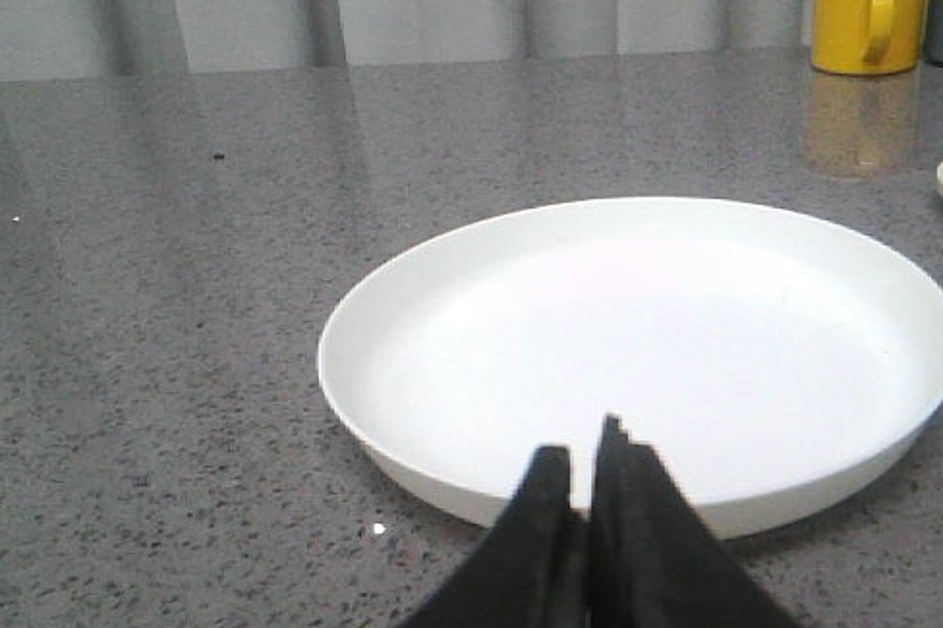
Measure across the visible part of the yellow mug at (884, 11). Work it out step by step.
Physical size ≈ 6.6 cm
Edge pixels: (814, 11), (924, 11)
Size in the image = 924 - 814 = 110 px
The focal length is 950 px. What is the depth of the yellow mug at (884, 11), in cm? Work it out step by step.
Distance = focal length × physical size / size in the image = 950 × 6.6 / 110 = 57.0 cm
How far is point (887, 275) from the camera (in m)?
0.304
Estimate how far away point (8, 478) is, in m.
0.256
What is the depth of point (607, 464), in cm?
11.3
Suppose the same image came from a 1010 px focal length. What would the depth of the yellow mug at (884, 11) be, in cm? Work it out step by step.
Distance = focal length × physical size / size in the image = 1010 × 6.6 / 110 = 60.6 cm
